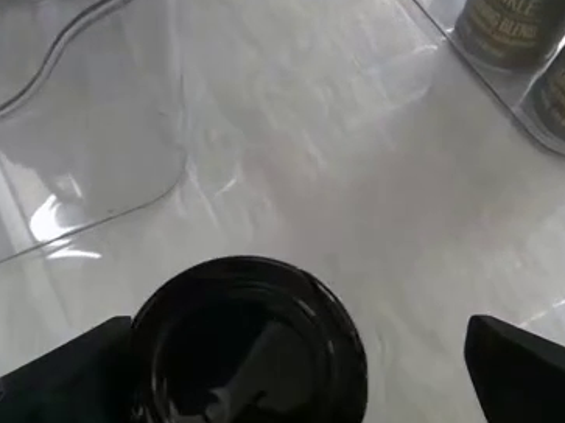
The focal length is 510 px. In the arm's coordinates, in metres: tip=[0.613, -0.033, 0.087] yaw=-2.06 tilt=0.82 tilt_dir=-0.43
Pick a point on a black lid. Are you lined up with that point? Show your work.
Black lid: at (245, 344)
Going straight down, the gripper lands at: (314, 344)
Error right in the image ≈ -0.015 m
Error up in the image ≈ -0.002 m
Image right, in the arm's axes = (cos(yaw), sin(yaw)) = (cos(-2.06), sin(-2.06)) = (-0.470, -0.883)
Image up, in the arm's axes = (-sin(yaw), cos(yaw)) = (0.883, -0.470)
Move = error right * image right + error up * image up = -0.015 * (-0.470, -0.883) + (-0.002) * (0.883, -0.470) = (0.005, 0.014) m
Goal = tip + move = (0.613, -0.033) + (0.005, 0.014) = (0.618, -0.019) m
Length of the move = sqrt(0.005^2 + 0.014^2) = 0.015 m
Lined up (within 0.02 m)? 0.015 < 0.02, so yes
